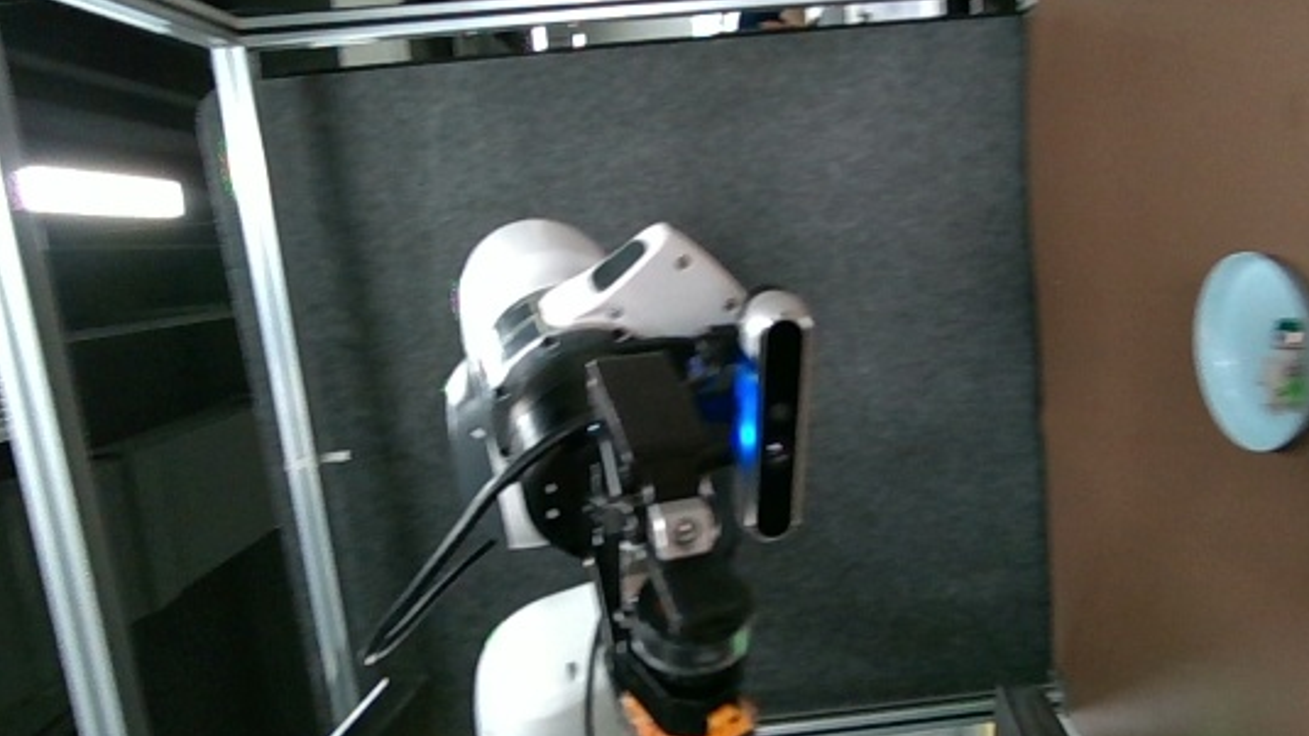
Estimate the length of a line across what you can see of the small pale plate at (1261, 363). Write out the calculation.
True size ≈ 18.1 cm
Edges: (1260, 255), (1260, 451)
Apparent size = 451 - 255 = 196 px
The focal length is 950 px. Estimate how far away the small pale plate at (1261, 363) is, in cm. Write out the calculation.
Depth = focal length × true size / apparent size = 950 × 18.1 / 196 = 87.7 cm
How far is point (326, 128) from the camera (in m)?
1.47
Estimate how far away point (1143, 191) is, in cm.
110.4
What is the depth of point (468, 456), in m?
0.50
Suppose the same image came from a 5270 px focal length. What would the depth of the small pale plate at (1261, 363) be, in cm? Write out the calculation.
Depth = focal length × true size / apparent size = 5270 × 18.1 / 196 = 486.7 cm
